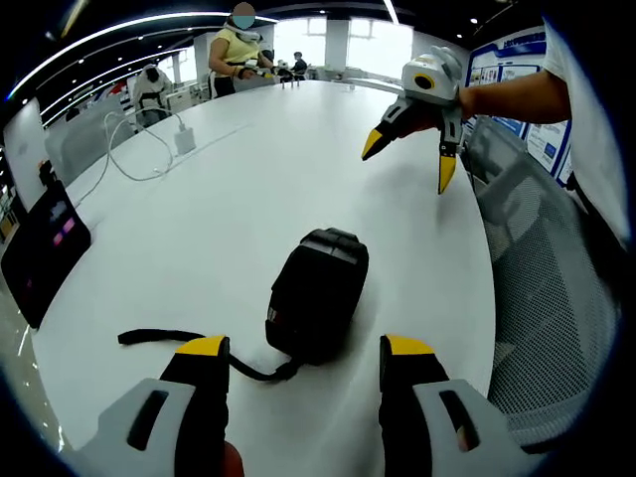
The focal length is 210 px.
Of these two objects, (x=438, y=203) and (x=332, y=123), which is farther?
(x=332, y=123)

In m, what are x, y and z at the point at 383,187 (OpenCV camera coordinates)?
(0.113, -0.088, 0.316)

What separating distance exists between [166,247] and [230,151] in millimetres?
264

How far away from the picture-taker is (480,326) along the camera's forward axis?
0.540ft

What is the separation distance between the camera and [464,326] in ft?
0.55

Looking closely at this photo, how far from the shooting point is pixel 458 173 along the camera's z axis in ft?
1.30

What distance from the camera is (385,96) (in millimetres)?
1134

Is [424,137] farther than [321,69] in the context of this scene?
No

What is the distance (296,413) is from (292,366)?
0.133 ft

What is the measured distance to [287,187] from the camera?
11.90 inches

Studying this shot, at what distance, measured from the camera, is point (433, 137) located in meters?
0.57

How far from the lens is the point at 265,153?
1.245 feet

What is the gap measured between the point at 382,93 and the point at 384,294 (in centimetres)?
167.0

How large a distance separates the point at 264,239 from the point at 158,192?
245mm

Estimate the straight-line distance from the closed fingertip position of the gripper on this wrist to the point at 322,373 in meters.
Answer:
0.05

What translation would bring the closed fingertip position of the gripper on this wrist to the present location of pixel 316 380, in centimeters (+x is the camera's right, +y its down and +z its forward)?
(0.0, 4.9, 2.4)

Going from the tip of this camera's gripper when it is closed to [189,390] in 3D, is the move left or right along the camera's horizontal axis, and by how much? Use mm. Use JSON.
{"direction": "left", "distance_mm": 50}

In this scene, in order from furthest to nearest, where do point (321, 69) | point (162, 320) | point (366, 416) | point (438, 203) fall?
point (321, 69)
point (438, 203)
point (162, 320)
point (366, 416)

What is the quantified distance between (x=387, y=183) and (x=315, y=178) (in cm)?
11.9

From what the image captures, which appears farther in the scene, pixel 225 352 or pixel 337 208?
pixel 337 208

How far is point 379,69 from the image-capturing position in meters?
3.64

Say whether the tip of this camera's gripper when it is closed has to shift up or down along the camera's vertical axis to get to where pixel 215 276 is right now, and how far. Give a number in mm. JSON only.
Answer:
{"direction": "up", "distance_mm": 24}

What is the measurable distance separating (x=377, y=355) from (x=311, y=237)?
119 millimetres

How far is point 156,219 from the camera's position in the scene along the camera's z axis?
24.9 centimetres

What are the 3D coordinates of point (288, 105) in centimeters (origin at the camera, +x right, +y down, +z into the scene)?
(-9.3, -53.5, 69.7)

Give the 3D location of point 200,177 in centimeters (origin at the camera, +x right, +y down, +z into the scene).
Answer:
(-19.7, -11.4, 32.1)

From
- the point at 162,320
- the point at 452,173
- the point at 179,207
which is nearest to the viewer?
the point at 162,320
